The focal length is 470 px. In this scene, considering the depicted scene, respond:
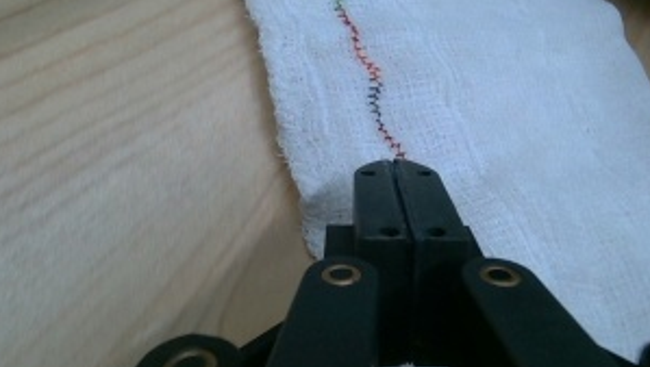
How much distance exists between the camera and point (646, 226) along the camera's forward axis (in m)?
0.149

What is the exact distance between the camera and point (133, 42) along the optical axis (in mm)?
123

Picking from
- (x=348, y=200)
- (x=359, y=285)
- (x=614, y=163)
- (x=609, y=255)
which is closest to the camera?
(x=359, y=285)

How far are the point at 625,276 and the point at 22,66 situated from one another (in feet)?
0.539

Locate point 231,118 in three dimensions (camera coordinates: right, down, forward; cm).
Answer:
(-2.4, -1.7, 12.2)

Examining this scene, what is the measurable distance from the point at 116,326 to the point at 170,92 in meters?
0.057

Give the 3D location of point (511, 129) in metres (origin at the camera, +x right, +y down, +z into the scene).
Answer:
(0.061, -0.018, 0.151)

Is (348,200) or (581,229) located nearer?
(348,200)

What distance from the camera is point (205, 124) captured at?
0.389 feet

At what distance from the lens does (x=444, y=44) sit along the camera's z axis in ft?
0.519

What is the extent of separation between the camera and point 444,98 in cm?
14.2

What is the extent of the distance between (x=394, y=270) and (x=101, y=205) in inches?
2.57

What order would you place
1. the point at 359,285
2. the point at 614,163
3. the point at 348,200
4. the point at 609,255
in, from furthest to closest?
the point at 614,163 > the point at 609,255 > the point at 348,200 > the point at 359,285

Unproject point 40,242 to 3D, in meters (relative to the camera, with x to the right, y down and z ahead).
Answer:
(-0.056, 0.012, 0.096)

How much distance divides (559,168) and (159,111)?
4.79 inches

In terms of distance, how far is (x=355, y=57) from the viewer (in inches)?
5.37

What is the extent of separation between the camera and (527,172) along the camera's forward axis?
14.1 cm

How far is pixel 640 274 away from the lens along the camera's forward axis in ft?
0.431

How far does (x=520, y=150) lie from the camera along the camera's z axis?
0.478 feet

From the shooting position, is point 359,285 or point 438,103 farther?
point 438,103

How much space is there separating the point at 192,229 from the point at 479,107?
3.76 inches

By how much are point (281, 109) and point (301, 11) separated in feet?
0.130

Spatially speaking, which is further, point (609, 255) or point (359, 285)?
point (609, 255)
